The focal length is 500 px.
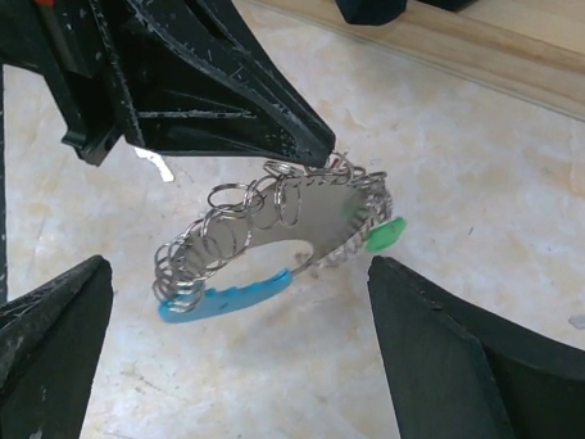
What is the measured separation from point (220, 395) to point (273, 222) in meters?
0.179

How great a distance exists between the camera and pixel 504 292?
374 mm

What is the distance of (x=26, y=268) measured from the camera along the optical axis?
0.387 m

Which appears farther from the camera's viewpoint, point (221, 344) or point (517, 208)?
point (517, 208)

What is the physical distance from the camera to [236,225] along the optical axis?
0.215m

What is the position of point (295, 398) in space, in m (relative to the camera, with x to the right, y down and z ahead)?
(0.002, 0.122, 0.348)

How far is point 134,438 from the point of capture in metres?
0.339

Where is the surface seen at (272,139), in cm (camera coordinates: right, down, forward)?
(-0.8, -3.3, 20.6)

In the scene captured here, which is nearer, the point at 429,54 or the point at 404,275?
the point at 404,275

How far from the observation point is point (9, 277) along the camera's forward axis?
15.14 inches

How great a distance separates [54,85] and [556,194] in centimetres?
36.9

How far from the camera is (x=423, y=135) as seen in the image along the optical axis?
1.393ft

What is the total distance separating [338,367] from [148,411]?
13.5 centimetres

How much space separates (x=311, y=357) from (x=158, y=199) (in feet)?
0.571

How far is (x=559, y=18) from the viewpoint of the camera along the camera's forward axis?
0.461 m

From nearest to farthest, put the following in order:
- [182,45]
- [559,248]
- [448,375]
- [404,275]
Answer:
[448,375]
[404,275]
[182,45]
[559,248]

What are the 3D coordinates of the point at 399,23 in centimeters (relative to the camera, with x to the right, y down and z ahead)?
(9.0, -16.5, 42.3)

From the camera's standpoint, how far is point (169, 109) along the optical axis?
19.8 cm

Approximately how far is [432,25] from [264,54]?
0.882 feet

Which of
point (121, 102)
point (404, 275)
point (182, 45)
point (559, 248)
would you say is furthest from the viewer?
point (559, 248)

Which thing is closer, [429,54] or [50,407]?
[50,407]

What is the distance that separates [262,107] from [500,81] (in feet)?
1.018

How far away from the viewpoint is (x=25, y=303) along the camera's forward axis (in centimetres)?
10.0
